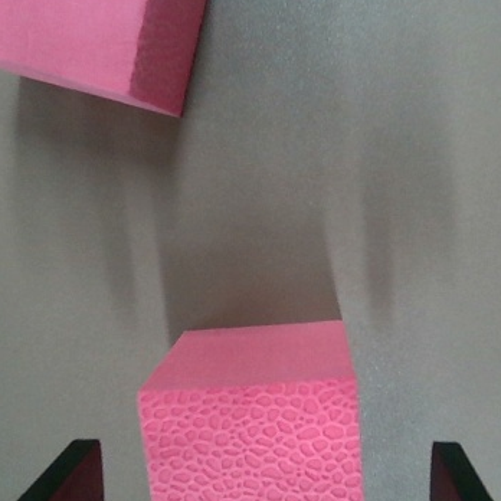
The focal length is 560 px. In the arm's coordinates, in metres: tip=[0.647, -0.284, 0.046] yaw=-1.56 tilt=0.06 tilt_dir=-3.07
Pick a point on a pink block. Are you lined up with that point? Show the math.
Pink block: pixel (246, 408)
Where the gripper would land: (266, 473)
Gap right in the picture ≈ -0.004 m
Gap up in the picture ≈ 0.026 m
Picture right, in the arm's axes = (cos(yaw), sin(yaw)) = (cos(-1.56), sin(-1.56)) = (0.011, -1.000)
Picture up, in the arm's axes = (-sin(yaw), cos(yaw)) = (1.000, 0.011)
Move = gap right × picture right + gap up × picture up = -0.004 × (0.011, -1.000) + 0.026 × (1.000, 0.011) = (0.026, 0.004) m
Target = tip + move = (0.647, -0.284) + (0.026, 0.004) = (0.673, -0.280) m
Distance to move = √(0.026² + 0.004²) = 0.026 m
Lined up (within 0.02 m)? 0.026 ≥ 0.02, so no
